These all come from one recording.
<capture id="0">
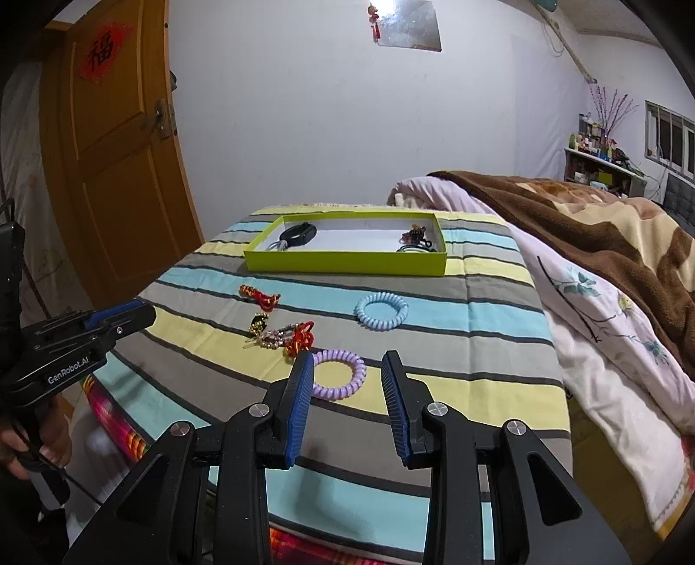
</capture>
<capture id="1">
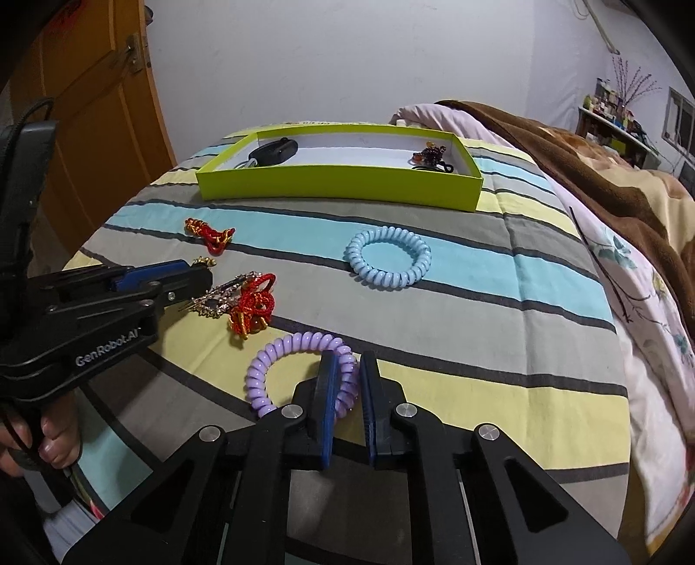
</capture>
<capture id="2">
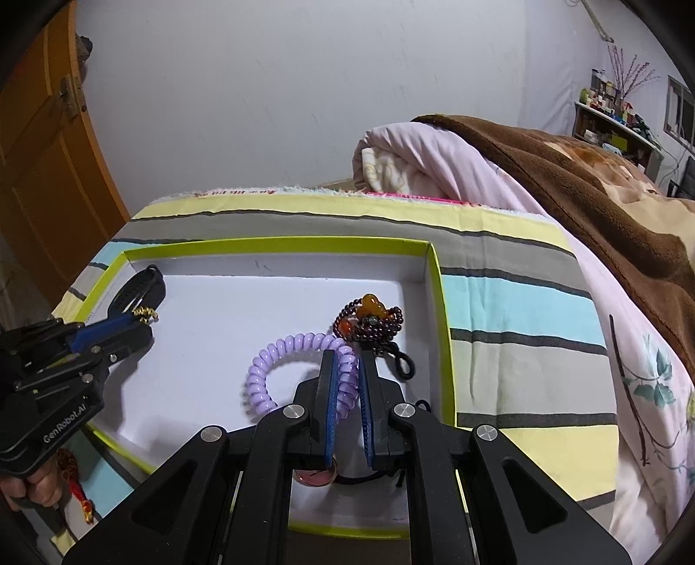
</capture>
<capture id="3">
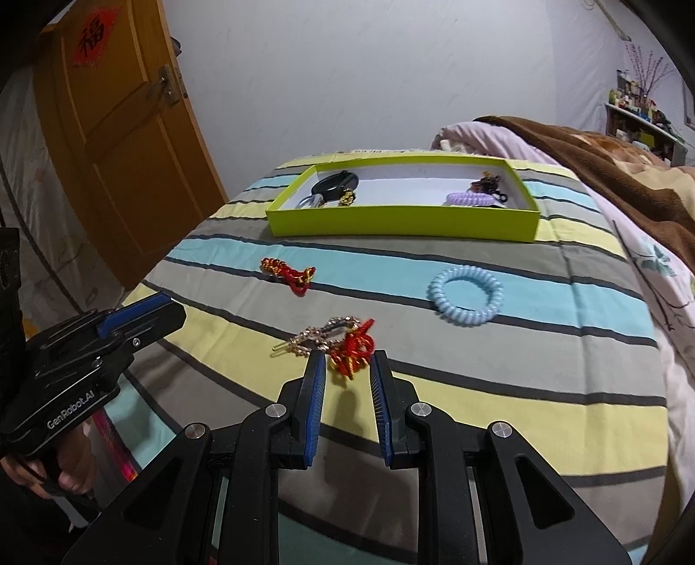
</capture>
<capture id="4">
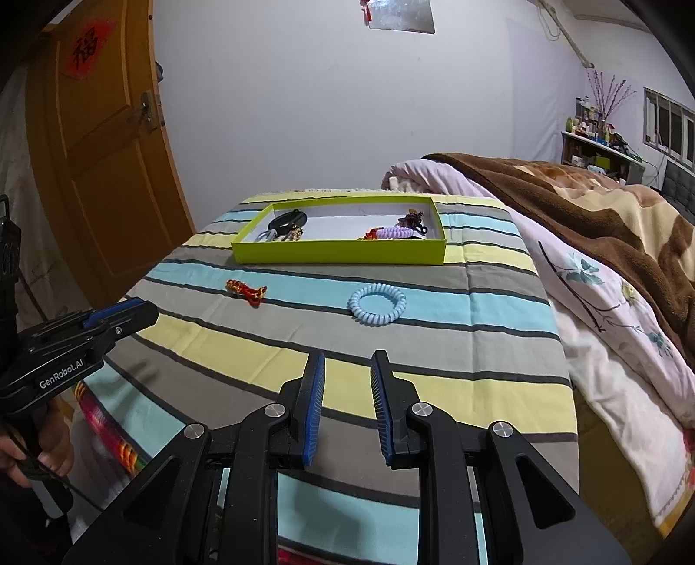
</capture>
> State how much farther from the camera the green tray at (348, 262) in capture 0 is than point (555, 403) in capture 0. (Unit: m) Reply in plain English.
The additional distance from the camera to the green tray at (348, 262) in capture 0, beyond point (555, 403) in capture 0, is 0.179 m.
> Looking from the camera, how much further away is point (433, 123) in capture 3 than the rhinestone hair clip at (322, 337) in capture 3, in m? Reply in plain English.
The depth of point (433, 123) in capture 3 exceeds that of the rhinestone hair clip at (322, 337) in capture 3 by 0.954 m.
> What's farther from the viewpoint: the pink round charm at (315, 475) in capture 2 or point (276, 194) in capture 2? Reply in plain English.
Checking the pink round charm at (315, 475) in capture 2 against point (276, 194) in capture 2, the farther from the camera turns out to be point (276, 194) in capture 2.
